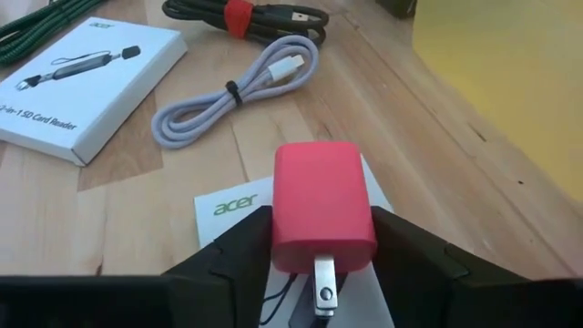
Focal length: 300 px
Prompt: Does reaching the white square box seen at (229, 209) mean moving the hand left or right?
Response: Left

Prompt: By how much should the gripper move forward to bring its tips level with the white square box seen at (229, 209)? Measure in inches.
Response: 0.8 in

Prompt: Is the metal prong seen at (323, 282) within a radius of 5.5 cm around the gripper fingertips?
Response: Yes

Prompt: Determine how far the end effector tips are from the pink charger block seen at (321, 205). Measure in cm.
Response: 1.6 cm

